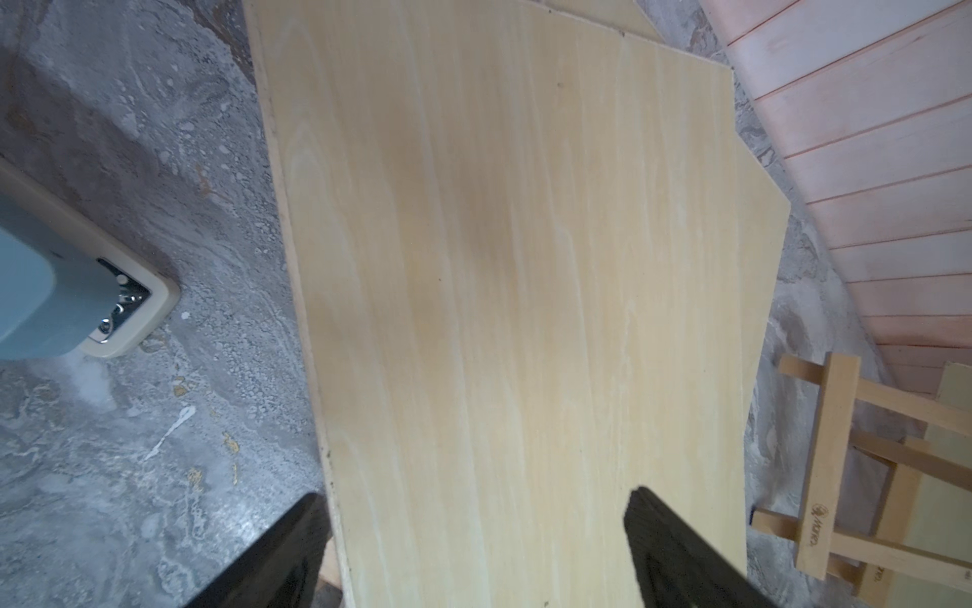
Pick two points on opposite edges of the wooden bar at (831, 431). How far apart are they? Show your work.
Real size ≈ 18.5 cm
Edge pixels: (807, 574), (844, 354)
Size in pixels = sqrt((844 - 807)^2 + (574 - 354)^2) = 223 px
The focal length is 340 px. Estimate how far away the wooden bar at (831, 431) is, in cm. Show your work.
Depth = focal length * real size / size in pixels = 340 * 18.5 / 223 = 28.2 cm
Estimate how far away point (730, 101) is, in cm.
23.5
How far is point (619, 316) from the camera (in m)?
0.191
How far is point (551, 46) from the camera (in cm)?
16.5
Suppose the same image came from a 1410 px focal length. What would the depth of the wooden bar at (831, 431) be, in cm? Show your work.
Depth = focal length * real size / size in pixels = 1410 * 18.5 / 223 = 117.0 cm
